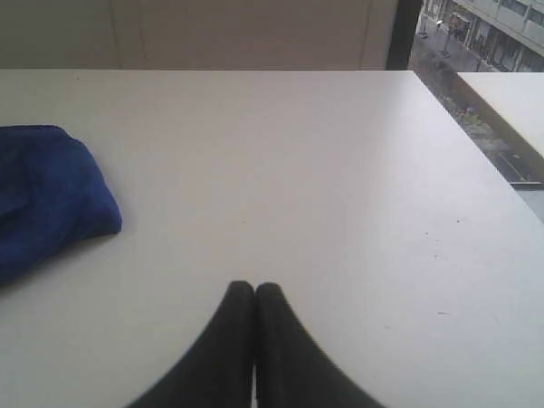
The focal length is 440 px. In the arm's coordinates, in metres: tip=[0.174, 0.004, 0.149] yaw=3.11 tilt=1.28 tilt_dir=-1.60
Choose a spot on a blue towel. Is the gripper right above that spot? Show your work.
Blue towel: pixel (38, 196)
Spot straight below the gripper: below the image
Gap right in the image ≈ -0.180 m
Gap up in the image ≈ 0.227 m
Image right, in the arm's axes = (cos(yaw), sin(yaw)) = (cos(3.11), sin(3.11)) = (-1.000, 0.032)
Image up, in the arm's axes = (-sin(yaw), cos(yaw)) = (-0.032, -1.000)
Move = gap right × image right + gap up × image up = -0.180 × (-1.000, 0.032) + 0.227 × (-0.032, -1.000) = (0.173, -0.233) m
New position = tip + move = (0.174, 0.004) + (0.173, -0.233) = (0.347, -0.229) m
Distance to move = √(0.173² + (-0.233)²) = 0.290 m
Lined up (within 0.02 m)? 0.290 ≥ 0.02, so no
